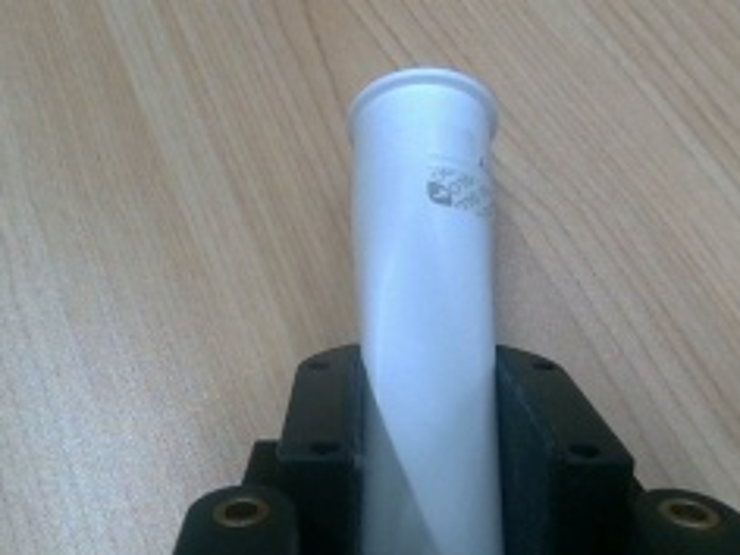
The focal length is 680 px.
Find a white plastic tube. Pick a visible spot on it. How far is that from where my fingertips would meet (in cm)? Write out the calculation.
Where the fingertips would meet: at (410, 415), depth ~ 11.2 cm
White plastic tube: at (424, 330), depth ~ 8.9 cm
Forward = object depth - fingertip depth = 8.9 - 11.2 = -2.3 cm
Right of the fingertips ~ 0.0 cm
Down from the fingertips ~ -1.2 cm
Total distance = sqrt(forward**2 + right**2 + down**2) = sqrt((-2.3)**2 + 0.0**2 + (-1.2)**2) = 2.6 cm
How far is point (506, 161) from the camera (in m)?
0.14
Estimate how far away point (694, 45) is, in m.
0.15
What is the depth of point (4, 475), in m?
0.11
